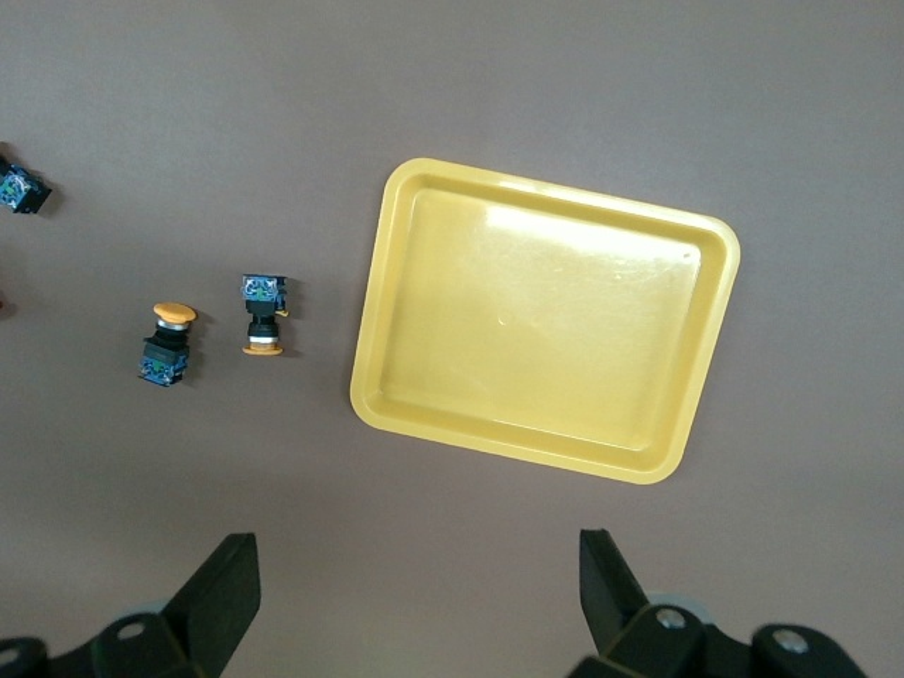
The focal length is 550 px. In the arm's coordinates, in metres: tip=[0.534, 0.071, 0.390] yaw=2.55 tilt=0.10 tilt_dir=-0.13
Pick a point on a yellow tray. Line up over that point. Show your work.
Yellow tray: pixel (541, 321)
Spot straight below the gripper: (474, 338)
Offset right in the image ≈ 0.067 m
Offset up in the image ≈ 0.017 m
Image right, in the arm's axes = (cos(yaw), sin(yaw)) = (cos(2.55), sin(2.55)) = (-0.830, 0.558)
Image up, in the arm's axes = (-sin(yaw), cos(yaw)) = (-0.558, -0.830)
Move = offset right × image right + offset up × image up = 0.067 × (-0.830, 0.558) + 0.017 × (-0.558, -0.830) = (-0.065, 0.023) m
Target = tip + move = (0.534, 0.071) + (-0.065, 0.023) = (0.469, 0.094) m
Distance to move = √((-0.065)² + 0.023²) = 0.069 m
Lined up before the move (within 0.02 m)? 0.069 ≥ 0.02, so no
